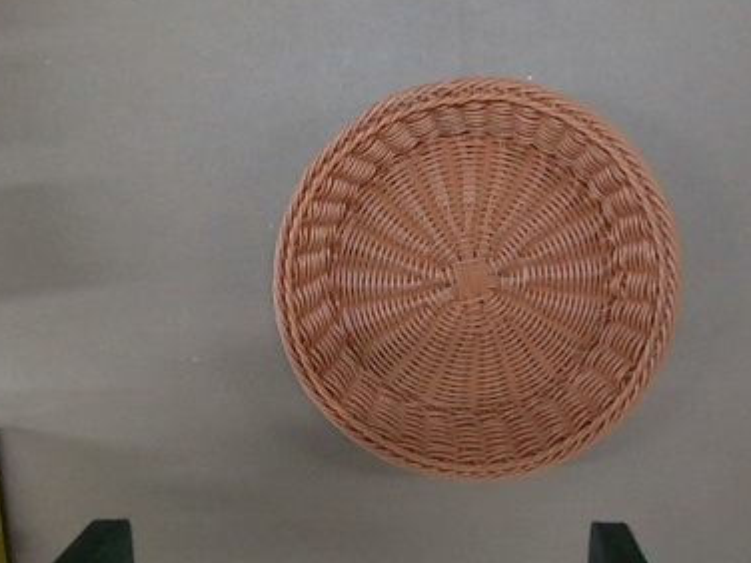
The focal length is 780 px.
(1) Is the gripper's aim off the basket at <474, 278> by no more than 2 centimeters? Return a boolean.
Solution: false
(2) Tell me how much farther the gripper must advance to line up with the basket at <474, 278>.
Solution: The basket at <474, 278> lies ahead of the gripper tips, along the gripper axis, by 44.1 centimeters.
